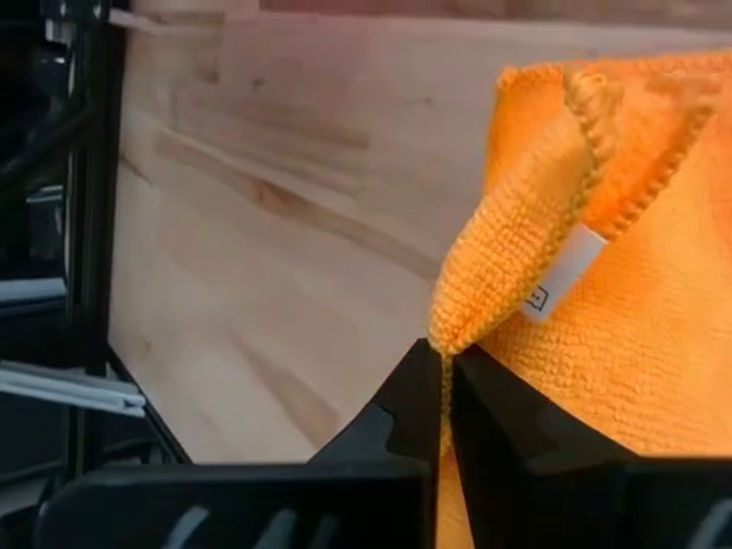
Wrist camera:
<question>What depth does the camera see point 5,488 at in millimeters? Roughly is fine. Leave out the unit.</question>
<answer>2267</answer>
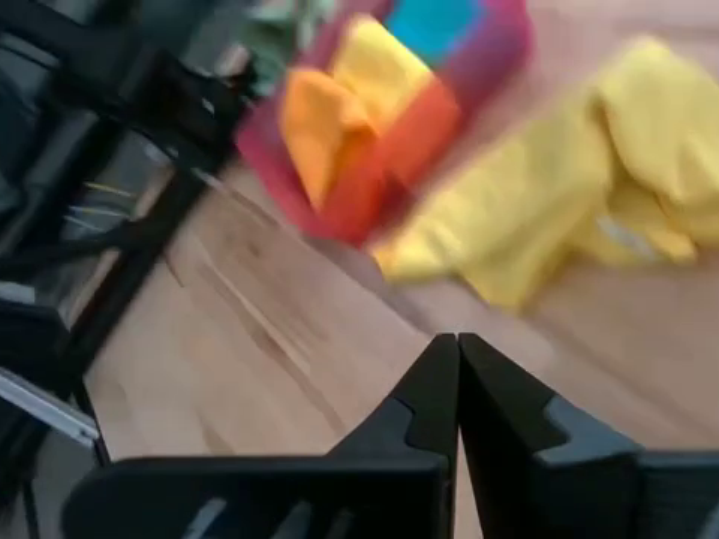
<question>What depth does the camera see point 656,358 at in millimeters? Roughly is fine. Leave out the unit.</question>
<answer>246</answer>
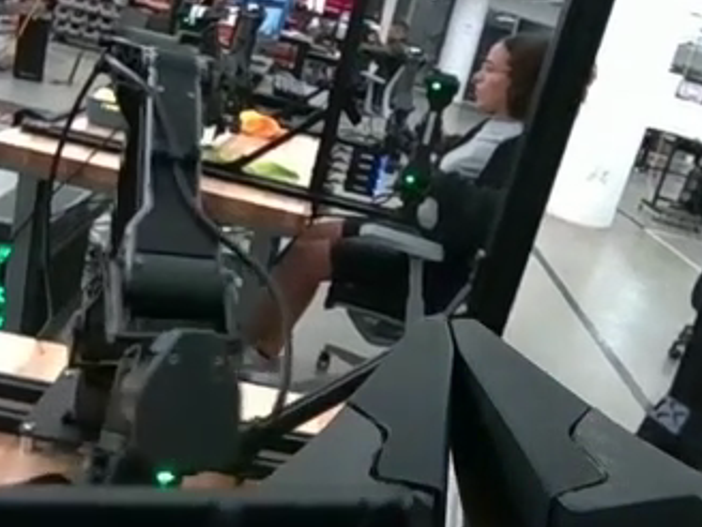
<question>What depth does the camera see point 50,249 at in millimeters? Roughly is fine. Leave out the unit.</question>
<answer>1958</answer>
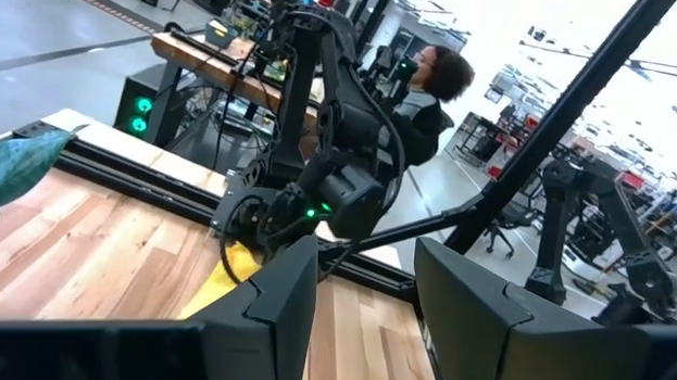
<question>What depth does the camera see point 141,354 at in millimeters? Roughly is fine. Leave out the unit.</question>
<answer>34</answer>
